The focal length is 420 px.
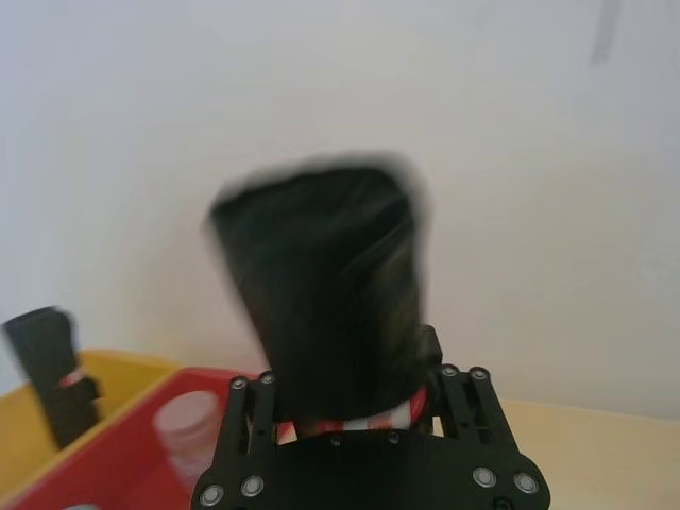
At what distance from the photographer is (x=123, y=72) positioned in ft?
1.385

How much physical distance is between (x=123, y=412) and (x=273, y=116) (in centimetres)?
30.7

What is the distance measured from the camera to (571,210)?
29.8 centimetres

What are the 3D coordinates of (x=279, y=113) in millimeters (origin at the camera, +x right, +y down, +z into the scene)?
(-54, -125, 367)

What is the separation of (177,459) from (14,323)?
0.207 meters

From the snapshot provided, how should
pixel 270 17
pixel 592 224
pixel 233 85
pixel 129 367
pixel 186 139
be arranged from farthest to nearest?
pixel 129 367 → pixel 186 139 → pixel 233 85 → pixel 270 17 → pixel 592 224

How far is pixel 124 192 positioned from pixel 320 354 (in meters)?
0.470

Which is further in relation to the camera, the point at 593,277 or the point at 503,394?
the point at 503,394

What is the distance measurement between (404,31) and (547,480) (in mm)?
346

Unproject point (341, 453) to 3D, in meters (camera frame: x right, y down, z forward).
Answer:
(0.000, 0.051, 0.107)

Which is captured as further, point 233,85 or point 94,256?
point 94,256

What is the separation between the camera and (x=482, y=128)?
0.981 feet

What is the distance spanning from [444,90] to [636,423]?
260 mm

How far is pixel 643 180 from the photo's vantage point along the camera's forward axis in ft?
0.884

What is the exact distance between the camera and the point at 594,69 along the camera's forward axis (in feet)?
0.831

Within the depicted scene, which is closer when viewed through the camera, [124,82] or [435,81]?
[435,81]

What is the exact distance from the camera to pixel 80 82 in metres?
0.456

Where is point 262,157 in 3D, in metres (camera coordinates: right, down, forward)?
(-0.075, -0.092, 0.395)

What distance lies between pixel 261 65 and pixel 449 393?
0.314 metres

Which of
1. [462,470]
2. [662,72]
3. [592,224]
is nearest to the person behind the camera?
[462,470]

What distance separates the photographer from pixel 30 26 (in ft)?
1.480

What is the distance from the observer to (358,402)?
117 millimetres

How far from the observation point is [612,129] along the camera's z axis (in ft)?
0.866
